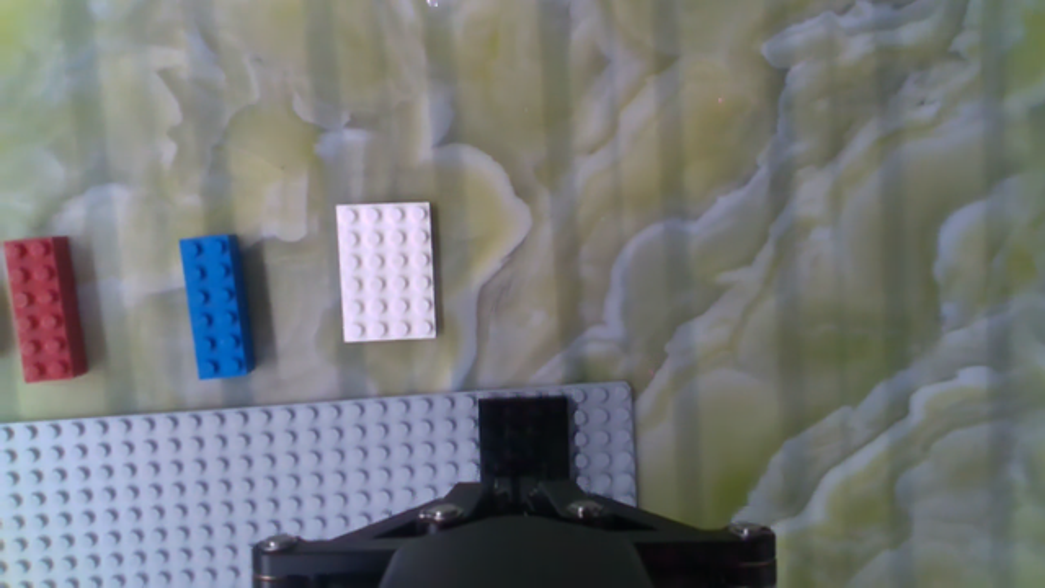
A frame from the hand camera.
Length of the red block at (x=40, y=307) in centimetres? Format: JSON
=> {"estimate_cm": 4.7}
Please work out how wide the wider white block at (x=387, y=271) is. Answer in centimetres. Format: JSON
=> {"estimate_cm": 3.2}
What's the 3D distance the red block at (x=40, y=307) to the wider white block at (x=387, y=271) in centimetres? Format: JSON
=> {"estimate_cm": 11.4}
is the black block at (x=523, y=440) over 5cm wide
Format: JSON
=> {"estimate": false}
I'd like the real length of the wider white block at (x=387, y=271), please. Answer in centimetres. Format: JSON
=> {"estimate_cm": 4.8}
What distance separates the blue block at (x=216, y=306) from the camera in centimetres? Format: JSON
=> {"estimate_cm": 24.8}
